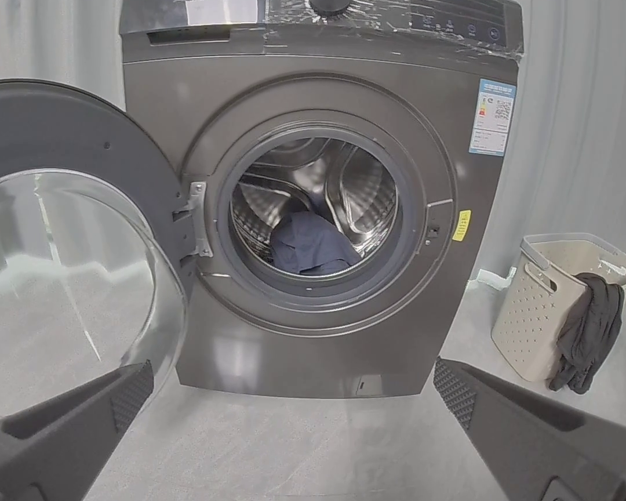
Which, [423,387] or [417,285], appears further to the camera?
[423,387]

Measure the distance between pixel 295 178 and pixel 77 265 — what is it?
37.72 inches

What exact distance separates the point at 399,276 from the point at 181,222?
37.2 cm

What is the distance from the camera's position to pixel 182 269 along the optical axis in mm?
428

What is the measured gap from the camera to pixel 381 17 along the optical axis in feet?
1.019

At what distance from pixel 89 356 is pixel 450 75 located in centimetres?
105.1

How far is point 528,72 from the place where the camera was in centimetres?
81.1

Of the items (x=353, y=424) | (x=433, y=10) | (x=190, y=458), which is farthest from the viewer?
(x=353, y=424)

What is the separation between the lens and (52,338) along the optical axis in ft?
2.390

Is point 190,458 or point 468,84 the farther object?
point 190,458

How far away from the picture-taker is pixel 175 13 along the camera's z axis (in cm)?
29.1

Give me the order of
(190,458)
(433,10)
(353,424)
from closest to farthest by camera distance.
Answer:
(433,10) < (190,458) < (353,424)

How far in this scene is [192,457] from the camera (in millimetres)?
541

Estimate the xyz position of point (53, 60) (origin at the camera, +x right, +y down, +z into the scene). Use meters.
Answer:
(-0.848, -0.605, 0.643)

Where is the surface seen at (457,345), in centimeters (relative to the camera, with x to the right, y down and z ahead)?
(45.4, 30.3, 89.1)

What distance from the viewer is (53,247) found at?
95.2 centimetres

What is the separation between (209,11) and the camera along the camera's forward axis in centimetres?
29.5

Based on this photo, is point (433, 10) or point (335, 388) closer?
point (433, 10)

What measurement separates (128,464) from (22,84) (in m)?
0.693

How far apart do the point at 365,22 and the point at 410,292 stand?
1.464 feet

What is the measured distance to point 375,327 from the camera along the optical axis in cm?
58.0

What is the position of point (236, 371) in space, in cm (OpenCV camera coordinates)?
(-16.7, 27.5, 64.2)

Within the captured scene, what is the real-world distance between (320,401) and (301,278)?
1.112 ft
